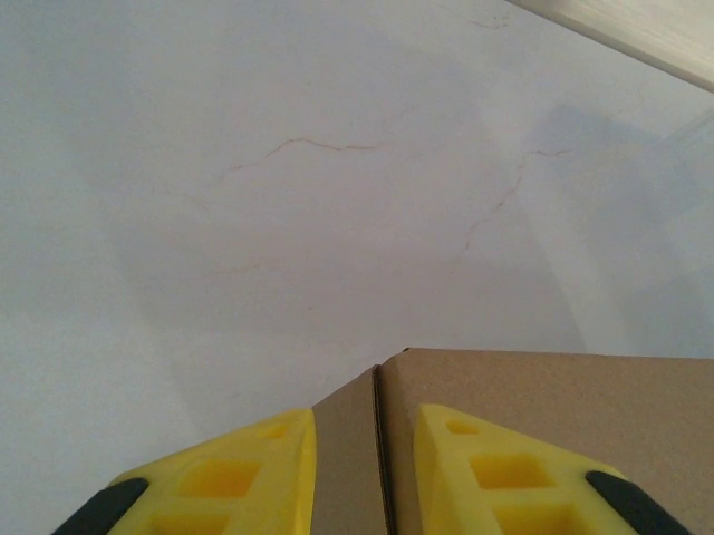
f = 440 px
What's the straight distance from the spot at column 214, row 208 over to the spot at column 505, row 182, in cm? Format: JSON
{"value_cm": 24.8}

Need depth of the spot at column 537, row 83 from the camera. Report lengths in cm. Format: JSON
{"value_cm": 46.3}

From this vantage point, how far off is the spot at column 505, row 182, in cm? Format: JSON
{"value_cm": 38.3}

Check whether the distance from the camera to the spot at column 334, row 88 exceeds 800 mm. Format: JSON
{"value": false}

